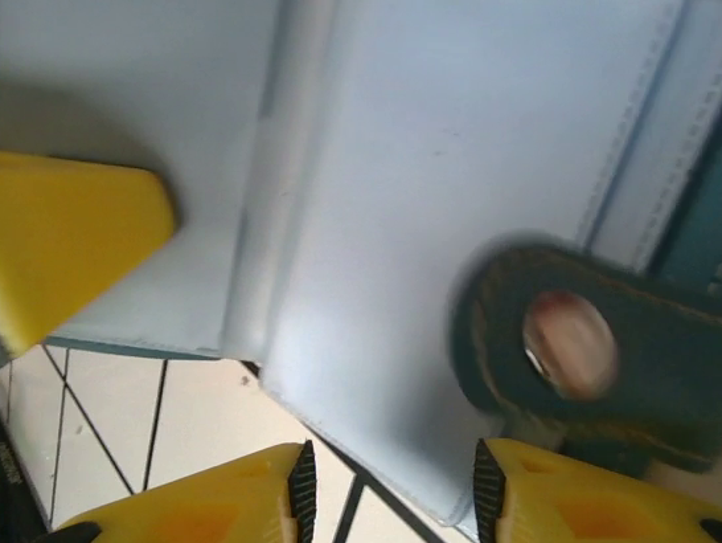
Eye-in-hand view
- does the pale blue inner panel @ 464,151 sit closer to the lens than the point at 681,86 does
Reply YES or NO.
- NO
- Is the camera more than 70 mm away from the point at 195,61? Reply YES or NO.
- YES
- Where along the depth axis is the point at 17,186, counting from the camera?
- Approximately 91 mm.
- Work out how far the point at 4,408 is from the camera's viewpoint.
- Approximately 391 mm.
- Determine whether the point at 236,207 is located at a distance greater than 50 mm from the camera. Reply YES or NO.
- YES
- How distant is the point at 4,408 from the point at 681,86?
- About 460 mm, straight-line.
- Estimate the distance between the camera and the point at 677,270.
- 77 mm or so.
